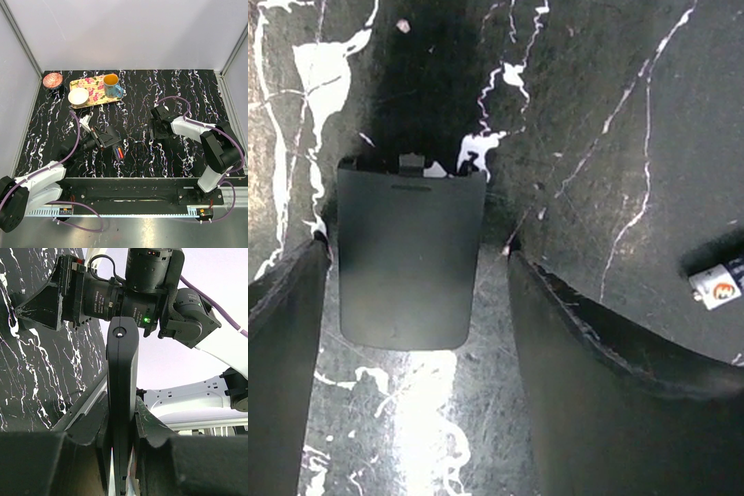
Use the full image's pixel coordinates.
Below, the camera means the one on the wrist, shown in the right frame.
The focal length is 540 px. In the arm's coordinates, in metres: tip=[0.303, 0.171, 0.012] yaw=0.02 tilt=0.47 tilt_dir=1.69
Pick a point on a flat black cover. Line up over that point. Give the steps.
Flat black cover: pixel (406, 290)
Spot straight below the gripper: (418, 269)
Error right in the picture ~ -0.003 m
Error up in the picture ~ -0.006 m
Picture right, in the arm's axes = (cos(yaw), sin(yaw)) = (cos(0.02), sin(0.02)) = (1.000, 0.020)
Picture up, in the arm's axes = (-sin(yaw), cos(yaw)) = (-0.020, 1.000)
Move = error right * picture right + error up * picture up = -0.003 * (1.000, 0.020) + (-0.006) * (-0.020, 1.000) = (-0.003, -0.006) m
Goal = tip + move = (0.303, 0.171) + (-0.003, -0.006) = (0.300, 0.165) m
Distance to move = sqrt((-0.003)**2 + (-0.006)**2) = 0.007 m
Already lined up (within 0.02 m)? 0.007 < 0.02, so yes
